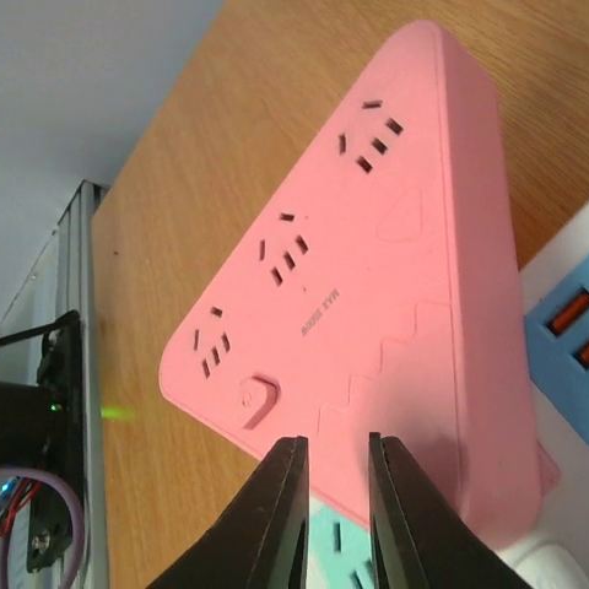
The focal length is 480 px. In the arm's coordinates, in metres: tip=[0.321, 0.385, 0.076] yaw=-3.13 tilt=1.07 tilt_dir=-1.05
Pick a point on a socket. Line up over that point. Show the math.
Socket: at (366, 295)
Spot straight below the gripper: (372, 465)
Offset right in the image ≈ -0.001 m
Offset up in the image ≈ 0.039 m
Image right, in the arm's axes = (cos(yaw), sin(yaw)) = (cos(-3.13), sin(-3.13)) = (-1.000, -0.012)
Image up, in the arm's axes = (-sin(yaw), cos(yaw)) = (0.012, -1.000)
Move = offset right × image right + offset up × image up = -0.001 × (-1.000, -0.012) + 0.039 × (0.012, -1.000) = (0.001, -0.039) m
Goal = tip + move = (0.321, 0.385) + (0.001, -0.039) = (0.322, 0.346) m
Length of the move = √(0.001² + (-0.039)²) = 0.039 m
Already lined up (within 0.02 m)? 0.039 ≥ 0.02, so no
